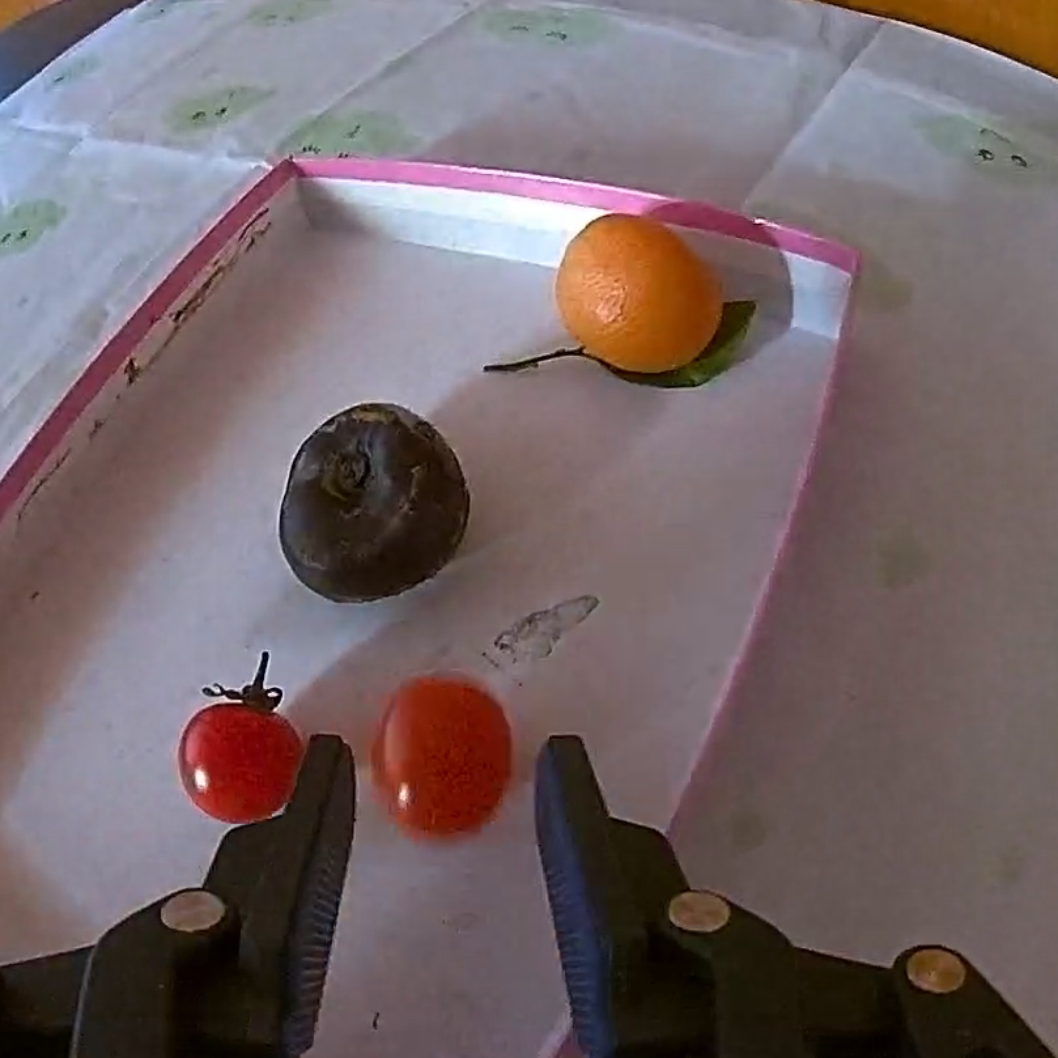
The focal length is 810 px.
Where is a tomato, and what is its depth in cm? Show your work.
Pixel: (442, 750)
Edge pixels: (442, 676), (442, 836)
Span in pixels = 836 - 676 = 160 px
Real span ~ 3.0 cm
Distance = focal length * real span / span in pixels = 810 * 3.0 / 160 = 15.2 cm
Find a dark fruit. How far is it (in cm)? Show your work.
Pixel: (377, 489)
Edge pixels: (281, 547), (456, 459)
Span in pixels = sqrt((456 - 281)**2 + (547 - 459)**2) = 196 px
Real span ~ 4.3 cm
Distance = focal length * real span / span in pixels = 810 * 4.3 / 196 = 17.8 cm
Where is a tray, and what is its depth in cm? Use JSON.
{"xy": [5, 755], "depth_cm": 18.8}
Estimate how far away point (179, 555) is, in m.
0.206
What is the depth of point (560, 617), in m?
0.173
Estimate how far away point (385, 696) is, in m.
0.173
